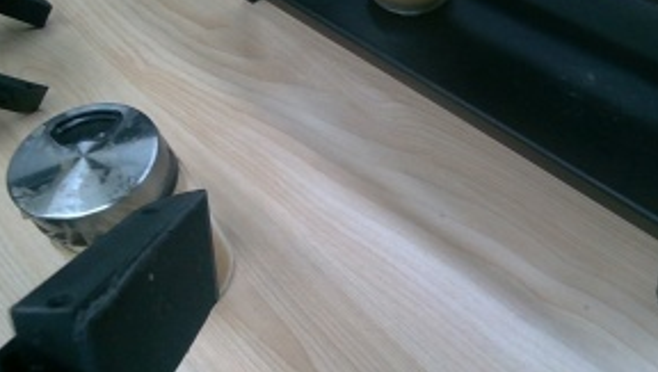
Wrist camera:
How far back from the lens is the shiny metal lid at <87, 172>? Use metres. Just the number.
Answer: 0.19
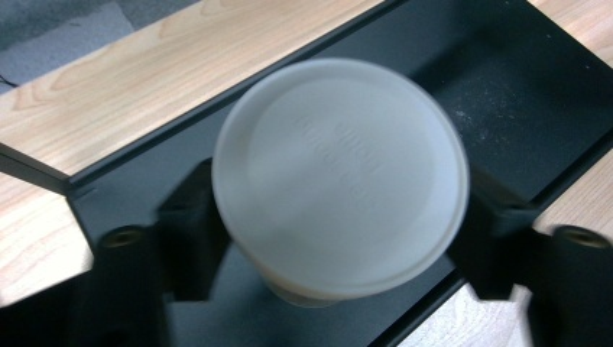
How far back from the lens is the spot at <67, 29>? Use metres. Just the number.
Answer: 1.53
